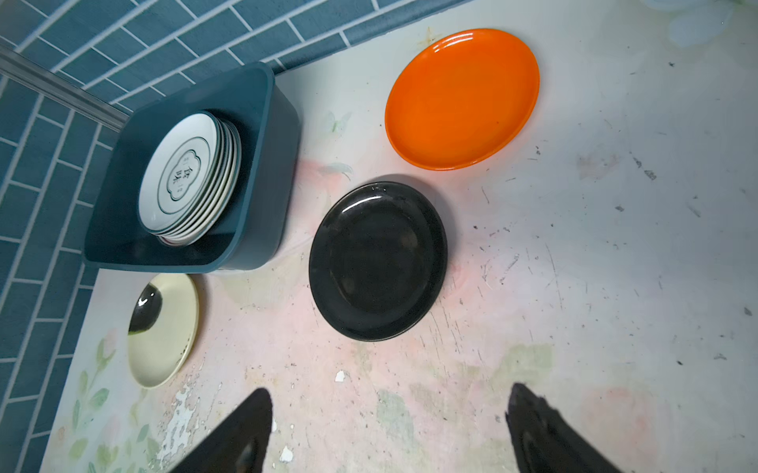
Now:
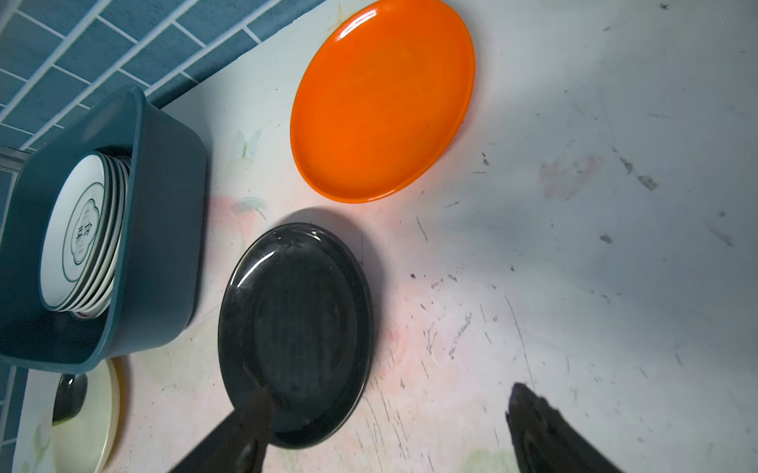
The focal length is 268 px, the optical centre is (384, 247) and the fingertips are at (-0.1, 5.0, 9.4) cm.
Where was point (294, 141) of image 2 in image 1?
[387, 121]
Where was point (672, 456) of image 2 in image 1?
[650, 344]
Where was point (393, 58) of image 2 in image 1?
[475, 72]
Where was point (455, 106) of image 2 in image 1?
[521, 111]
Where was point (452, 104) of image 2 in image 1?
[519, 109]
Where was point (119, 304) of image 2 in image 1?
[244, 227]
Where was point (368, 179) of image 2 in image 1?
[447, 155]
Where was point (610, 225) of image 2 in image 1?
[623, 200]
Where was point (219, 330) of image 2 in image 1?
[312, 256]
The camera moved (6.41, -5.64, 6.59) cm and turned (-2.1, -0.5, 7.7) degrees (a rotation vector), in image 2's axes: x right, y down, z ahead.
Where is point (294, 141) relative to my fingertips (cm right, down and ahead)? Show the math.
In image 1: (387, 121)
Lens distortion: small
Corrected for the turn = (387, 121) rotated by (2.1, 0.5, -7.7) degrees = (372, 109)
Disparity in x = 372 - 294 = 78 px
Pixels from centre = 372 - 384 = -12 px
Depth = (focal length * move right - pixels from centre * move ahead) / disparity = (268 * 6.41 - (-12) * 6.59) / 78 = (1717.88 - (-79.08)) / 78 = 1796.96 / 78 = 23.0 cm
Right of the camera ≈ -7.9 cm
Down from the camera ≈ -8.6 cm
Offset = (right, down, depth) - fingertips = (-7.9, -8.6, 23.0) - (-0.1, 5.0, 9.4) = (-7.8, -13.6, 13.6) cm
Between the fingers? no
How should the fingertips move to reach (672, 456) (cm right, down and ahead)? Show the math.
In image 1: (650, 344)
Lens distortion: small
Corrected for the turn = (650, 344) rotated by (2.1, 0.5, -7.7) degrees = (662, 297)
Disparity in y = 297 - 456 = -159 px
Pixels from centre = 297 - 247 = 50 px
Depth = (focal length * move down - pixels from centre * move ahead) / disparity = (268 * (-5.64) - 50 * 6.59) / (-159) = (-1511.52 - 329.5) / (-159) = -1841.02 / (-159) = 11.6 cm
Right of the camera ≈ 12.6 cm
Down from the camera ≈ 8.5 cm
Offset = (right, down, depth) - fingertips = (12.6, 8.5, 11.6) - (-0.1, 5.0, 9.4) = (12.7, 3.5, 2.2) cm
Between the fingers? no
